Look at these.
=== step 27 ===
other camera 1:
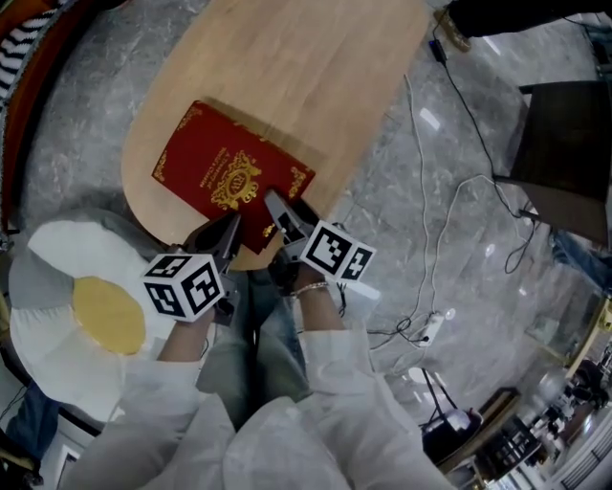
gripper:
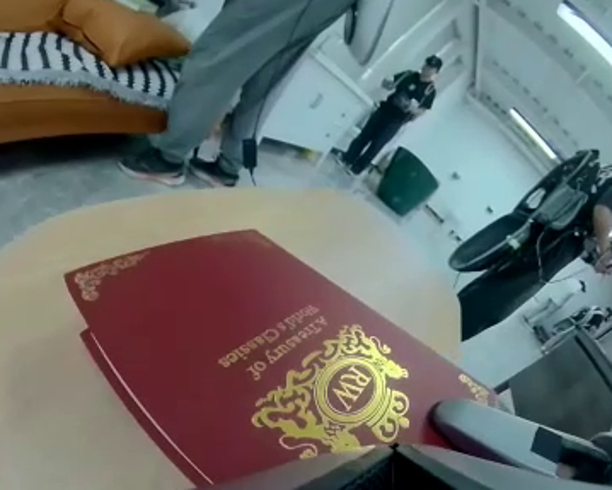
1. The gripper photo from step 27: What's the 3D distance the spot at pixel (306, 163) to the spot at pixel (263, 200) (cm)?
A string stretched from the spot at pixel (306, 163) to the spot at pixel (263, 200) would measure 219.3 centimeters.
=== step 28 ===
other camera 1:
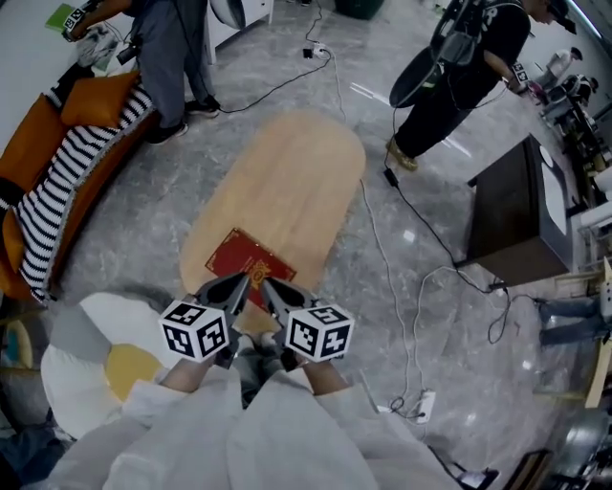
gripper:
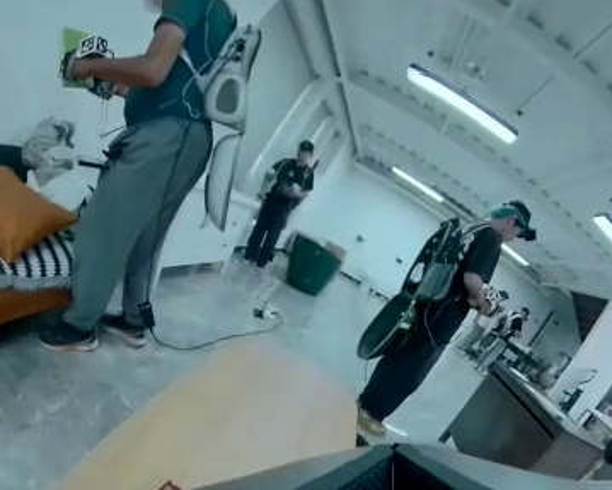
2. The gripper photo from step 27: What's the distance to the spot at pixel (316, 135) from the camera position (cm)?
The depth of the spot at pixel (316, 135) is 224.5 centimeters.
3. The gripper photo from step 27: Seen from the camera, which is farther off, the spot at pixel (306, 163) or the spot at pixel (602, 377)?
Checking the spot at pixel (306, 163) against the spot at pixel (602, 377), the farther from the camera turns out to be the spot at pixel (306, 163).
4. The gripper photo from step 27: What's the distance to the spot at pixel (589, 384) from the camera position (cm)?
Along the camera's viewing axis, the spot at pixel (589, 384) is 60.7 centimeters out.
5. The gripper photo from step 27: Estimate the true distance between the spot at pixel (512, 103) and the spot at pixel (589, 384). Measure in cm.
The direct distance between the spot at pixel (512, 103) and the spot at pixel (589, 384) works out to 480.4 centimeters.
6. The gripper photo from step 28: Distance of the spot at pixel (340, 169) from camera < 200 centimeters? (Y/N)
N.
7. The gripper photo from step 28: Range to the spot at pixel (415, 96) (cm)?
As far as I can tell, the spot at pixel (415, 96) is 301.8 centimeters from the camera.
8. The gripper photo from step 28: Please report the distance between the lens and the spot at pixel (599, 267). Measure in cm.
The z-distance from the camera to the spot at pixel (599, 267) is 237.9 centimeters.
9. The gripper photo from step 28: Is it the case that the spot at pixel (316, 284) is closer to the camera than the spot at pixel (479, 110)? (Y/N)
N.
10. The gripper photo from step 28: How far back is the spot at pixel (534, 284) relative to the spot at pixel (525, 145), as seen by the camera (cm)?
From the viewpoint, the spot at pixel (534, 284) is farther than the spot at pixel (525, 145) by approximately 110.3 centimeters.
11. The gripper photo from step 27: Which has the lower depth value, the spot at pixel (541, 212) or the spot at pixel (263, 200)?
Of the two, the spot at pixel (541, 212) and the spot at pixel (263, 200), the one nearest the camera is the spot at pixel (263, 200).
